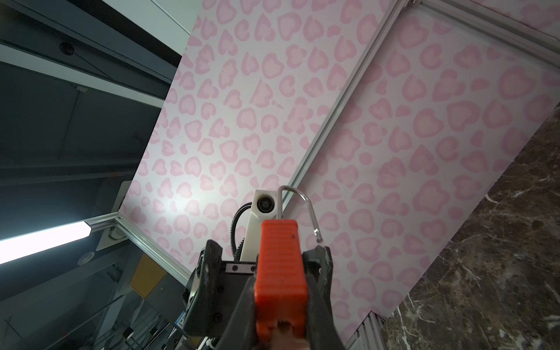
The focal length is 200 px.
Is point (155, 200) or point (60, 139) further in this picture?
point (60, 139)

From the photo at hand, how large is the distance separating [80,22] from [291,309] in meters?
2.599

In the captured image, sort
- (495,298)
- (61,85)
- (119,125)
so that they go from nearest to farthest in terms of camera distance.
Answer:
(495,298) → (61,85) → (119,125)

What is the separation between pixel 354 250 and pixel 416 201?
0.216 metres

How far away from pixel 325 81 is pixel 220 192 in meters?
0.472

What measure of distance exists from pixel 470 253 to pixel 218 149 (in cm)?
69.8

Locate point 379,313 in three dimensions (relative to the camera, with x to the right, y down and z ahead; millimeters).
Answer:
(302, 383, 584)

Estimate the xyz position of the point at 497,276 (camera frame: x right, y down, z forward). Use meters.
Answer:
(0.372, 0.159, 0.332)

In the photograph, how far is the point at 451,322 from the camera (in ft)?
1.175

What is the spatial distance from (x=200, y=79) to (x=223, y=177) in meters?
0.323

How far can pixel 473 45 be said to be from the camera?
0.482 metres

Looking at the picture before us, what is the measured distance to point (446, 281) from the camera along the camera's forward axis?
0.412m

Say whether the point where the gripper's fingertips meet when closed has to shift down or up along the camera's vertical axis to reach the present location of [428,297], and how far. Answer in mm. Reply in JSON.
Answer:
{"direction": "down", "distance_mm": 201}

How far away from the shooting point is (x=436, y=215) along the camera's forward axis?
1.743 ft

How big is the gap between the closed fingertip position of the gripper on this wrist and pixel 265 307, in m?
0.024

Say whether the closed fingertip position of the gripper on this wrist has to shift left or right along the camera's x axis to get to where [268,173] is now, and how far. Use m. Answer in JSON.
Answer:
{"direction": "left", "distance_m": 0.032}

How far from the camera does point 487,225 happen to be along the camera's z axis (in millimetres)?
399

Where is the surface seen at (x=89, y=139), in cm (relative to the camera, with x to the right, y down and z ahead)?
(-207.3, -37.3, 213.7)

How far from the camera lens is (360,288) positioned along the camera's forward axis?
59.6cm

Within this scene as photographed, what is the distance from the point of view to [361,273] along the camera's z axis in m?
0.592

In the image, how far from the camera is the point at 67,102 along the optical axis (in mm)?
1841

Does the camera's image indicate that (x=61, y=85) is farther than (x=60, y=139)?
No

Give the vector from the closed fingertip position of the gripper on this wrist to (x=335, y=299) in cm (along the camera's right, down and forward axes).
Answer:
(17.9, 31.3, 52.4)

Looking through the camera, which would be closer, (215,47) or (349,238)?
(349,238)

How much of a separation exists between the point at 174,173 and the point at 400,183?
738mm

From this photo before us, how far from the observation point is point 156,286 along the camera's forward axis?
2.613 ft

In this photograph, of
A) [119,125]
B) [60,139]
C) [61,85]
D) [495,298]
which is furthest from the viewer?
[119,125]
